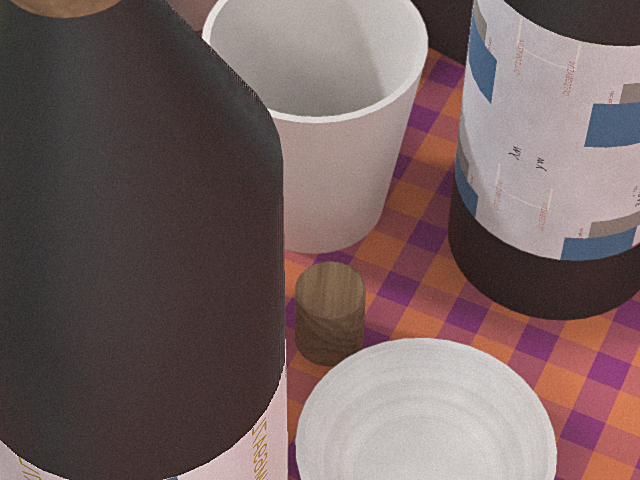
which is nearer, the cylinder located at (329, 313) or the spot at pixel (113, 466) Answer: the spot at pixel (113, 466)
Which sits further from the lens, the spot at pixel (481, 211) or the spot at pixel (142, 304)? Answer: the spot at pixel (481, 211)
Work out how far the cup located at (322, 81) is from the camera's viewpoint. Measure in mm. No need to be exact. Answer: approximately 664 millimeters
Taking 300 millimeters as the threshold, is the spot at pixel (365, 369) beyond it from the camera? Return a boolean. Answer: true
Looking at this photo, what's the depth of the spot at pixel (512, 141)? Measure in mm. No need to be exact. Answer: approximately 567 millimeters
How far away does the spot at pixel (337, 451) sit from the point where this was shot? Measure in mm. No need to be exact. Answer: approximately 587 millimeters
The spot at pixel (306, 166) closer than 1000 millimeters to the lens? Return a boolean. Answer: true
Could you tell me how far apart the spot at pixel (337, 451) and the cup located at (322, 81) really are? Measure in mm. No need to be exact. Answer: approximately 165 millimeters
